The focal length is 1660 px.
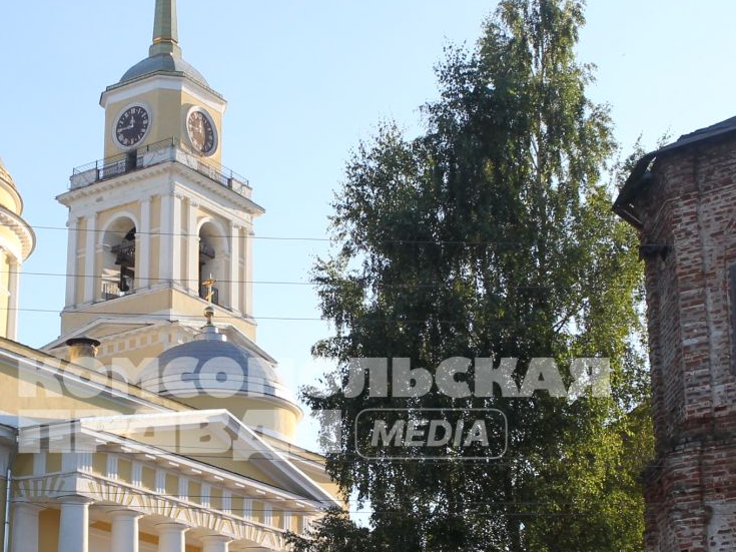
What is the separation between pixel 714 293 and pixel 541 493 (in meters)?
3.54

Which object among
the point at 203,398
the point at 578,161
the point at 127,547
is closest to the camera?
the point at 578,161

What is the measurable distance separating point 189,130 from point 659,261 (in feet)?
118

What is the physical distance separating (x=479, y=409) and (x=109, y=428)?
54.4ft

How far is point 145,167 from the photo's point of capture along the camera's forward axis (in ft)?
177

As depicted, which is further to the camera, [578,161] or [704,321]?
[578,161]

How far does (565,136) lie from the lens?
23507 millimetres

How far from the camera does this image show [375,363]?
73.2 feet

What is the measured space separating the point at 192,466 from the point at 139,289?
1641 cm

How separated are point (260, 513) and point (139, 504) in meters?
4.66

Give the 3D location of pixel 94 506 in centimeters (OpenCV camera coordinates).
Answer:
(-595, 501, 3568)

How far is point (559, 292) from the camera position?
22.4 m

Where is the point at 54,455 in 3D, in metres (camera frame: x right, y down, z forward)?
(-6.74, 3.84, 35.27)

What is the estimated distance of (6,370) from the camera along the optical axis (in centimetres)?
3818

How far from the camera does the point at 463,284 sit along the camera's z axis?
73.4 feet

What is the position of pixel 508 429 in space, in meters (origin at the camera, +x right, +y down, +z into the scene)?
(1.80, 1.98, 21.57)

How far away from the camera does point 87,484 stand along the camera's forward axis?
1385 inches

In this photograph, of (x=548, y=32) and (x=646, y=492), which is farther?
(x=548, y=32)

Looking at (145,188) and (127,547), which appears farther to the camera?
(145,188)

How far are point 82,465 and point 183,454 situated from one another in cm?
381

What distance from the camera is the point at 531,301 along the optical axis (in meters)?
22.4

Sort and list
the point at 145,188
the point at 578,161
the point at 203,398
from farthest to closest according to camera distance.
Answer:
the point at 145,188, the point at 203,398, the point at 578,161

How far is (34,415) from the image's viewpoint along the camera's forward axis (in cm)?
3788
